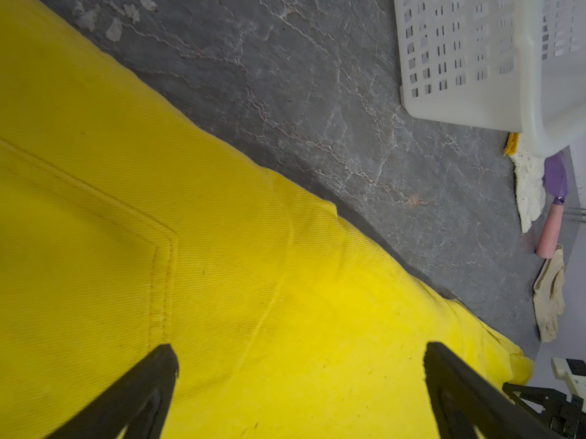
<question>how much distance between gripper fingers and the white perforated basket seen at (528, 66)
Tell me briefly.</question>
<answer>About 174 millimeters from the white perforated basket seen at (528, 66).</answer>
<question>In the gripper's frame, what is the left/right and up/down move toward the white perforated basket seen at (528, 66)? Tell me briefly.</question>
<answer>Go 120 millimeters right and 96 millimeters up.</answer>
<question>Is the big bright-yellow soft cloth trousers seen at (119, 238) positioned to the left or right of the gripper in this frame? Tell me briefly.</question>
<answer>Going by the photo, left.</answer>
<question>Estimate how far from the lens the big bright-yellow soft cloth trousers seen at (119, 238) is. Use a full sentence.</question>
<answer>The big bright-yellow soft cloth trousers seen at (119, 238) sits about 118 millimeters away.</answer>
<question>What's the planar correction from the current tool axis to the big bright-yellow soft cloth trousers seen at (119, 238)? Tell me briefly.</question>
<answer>Move the gripper 82 millimeters left and 27 millimeters up.</answer>
